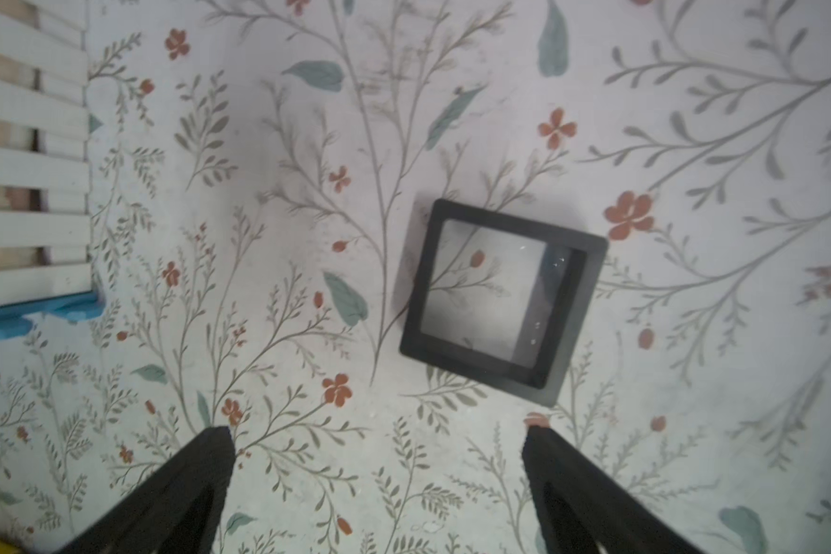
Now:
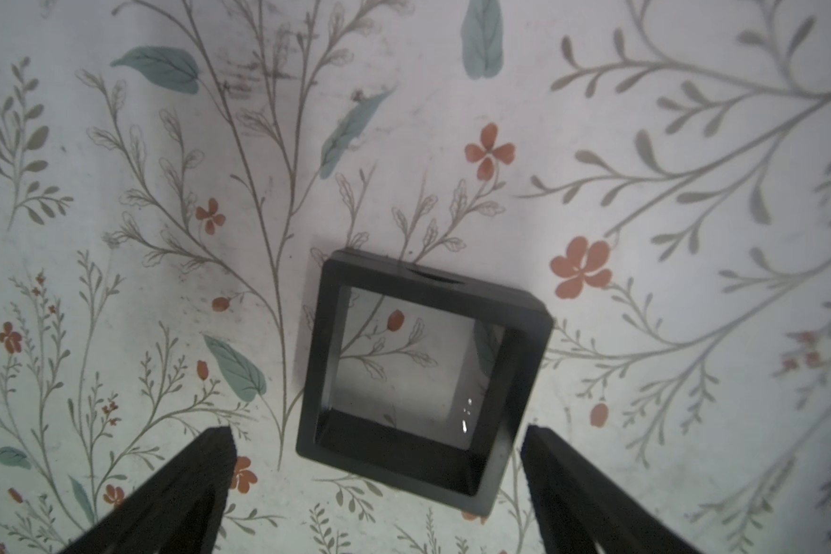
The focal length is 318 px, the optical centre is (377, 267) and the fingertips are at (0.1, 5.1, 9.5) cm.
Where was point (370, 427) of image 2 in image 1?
[453, 346]
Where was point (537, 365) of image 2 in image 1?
[592, 294]
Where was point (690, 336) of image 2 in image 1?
[723, 270]
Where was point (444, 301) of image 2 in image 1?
[525, 229]
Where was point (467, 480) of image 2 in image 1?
[535, 381]
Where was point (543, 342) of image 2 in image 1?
[597, 272]
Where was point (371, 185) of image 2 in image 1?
[464, 154]
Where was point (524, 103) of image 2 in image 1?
[584, 93]
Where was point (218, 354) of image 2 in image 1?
[332, 287]
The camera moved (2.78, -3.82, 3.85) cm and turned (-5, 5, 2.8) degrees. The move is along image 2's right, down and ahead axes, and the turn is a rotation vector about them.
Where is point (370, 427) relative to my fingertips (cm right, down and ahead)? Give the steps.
Match in image 1: (453, 346)
Lens distortion: small
With the camera's turn undone = (453, 346) rotated by (5, -5, -2.8) degrees = (426, 313)
Disparity in y = 313 - 427 = -114 px
Pixels from centre = 313 - 267 = 46 px
Depth = (focal length × move down - pixels from centre × move ahead) / disparity = (318 × (-3.82) - 46 × 3.85) / (-114) = (-1214.76 - 177.1) / (-114) = -1391.86 / (-114) = 12.2 cm
Right of the camera ≈ -0.3 cm
Down from the camera ≈ 5.8 cm
Offset = (right, down, depth) - fingertips = (-0.3, 5.8, 12.2) - (0.1, 5.1, 9.5) = (-0.4, 0.7, 2.7) cm
Between the fingers? no
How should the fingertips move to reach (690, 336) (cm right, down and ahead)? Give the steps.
Match in image 1: (723, 270)
Lens distortion: small
With the camera's turn undone = (723, 270) rotated by (5, -5, -2.8) degrees = (668, 228)
Disparity in y = 228 - 336 = -108 px
Pixels from centre = 228 - 267 = -39 px
Depth = (focal length × move down - pixels from centre × move ahead) / disparity = (318 × (-3.82) - (-39) × 3.85) / (-108) = (-1214.76 - (-150.15)) / (-108) = -1064.61 / (-108) = 9.9 cm
Right of the camera = (x - centre x) × depth / focal length = (690 - 377) × 9.9 / 318 = 9.7 cm
Down from the camera = (y - centre y) × depth / focal length = (336 - 267) × 9.9 / 318 = 2.1 cm
Offset = (right, down, depth) - fingertips = (9.7, 2.1, 9.9) - (0.1, 5.1, 9.5) = (9.6, -3.0, 0.4) cm
Between the fingers? no
